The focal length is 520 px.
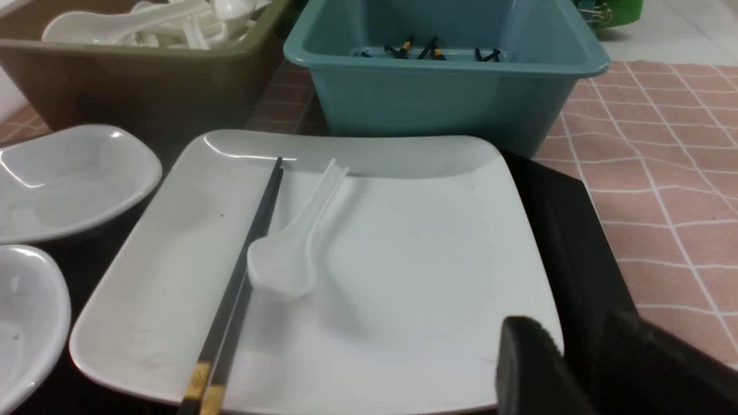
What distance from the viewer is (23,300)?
0.29m

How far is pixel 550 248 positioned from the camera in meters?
0.32

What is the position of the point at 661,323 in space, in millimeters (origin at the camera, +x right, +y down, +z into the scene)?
(162, 61, 301)

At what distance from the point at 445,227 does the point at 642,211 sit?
14.8cm

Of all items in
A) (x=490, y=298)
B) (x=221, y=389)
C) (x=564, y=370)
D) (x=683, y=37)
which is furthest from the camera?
(x=683, y=37)

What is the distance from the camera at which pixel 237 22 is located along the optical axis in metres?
0.49

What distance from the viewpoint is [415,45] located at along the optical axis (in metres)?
0.62

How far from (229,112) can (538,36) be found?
29.2cm

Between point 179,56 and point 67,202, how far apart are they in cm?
13.0

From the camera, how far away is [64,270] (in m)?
0.32

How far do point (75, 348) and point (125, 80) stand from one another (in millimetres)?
223

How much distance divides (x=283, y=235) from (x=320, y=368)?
0.11 metres

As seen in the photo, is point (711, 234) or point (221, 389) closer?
point (221, 389)

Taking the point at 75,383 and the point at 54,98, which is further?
the point at 54,98

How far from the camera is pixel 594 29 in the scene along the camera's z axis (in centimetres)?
65.8

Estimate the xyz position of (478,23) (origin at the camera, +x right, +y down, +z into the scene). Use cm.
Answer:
(11.3, -22.1, 59.8)

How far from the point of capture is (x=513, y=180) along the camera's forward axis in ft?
1.22

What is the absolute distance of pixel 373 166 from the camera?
1.327 feet

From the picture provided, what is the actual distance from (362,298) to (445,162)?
0.14m

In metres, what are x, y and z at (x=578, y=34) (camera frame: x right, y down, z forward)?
(0.151, -0.139, 0.399)

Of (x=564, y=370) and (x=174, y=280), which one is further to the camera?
(x=174, y=280)

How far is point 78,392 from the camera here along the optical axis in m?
0.26

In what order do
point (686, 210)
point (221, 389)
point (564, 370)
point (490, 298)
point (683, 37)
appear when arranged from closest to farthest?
1. point (564, 370)
2. point (221, 389)
3. point (490, 298)
4. point (686, 210)
5. point (683, 37)
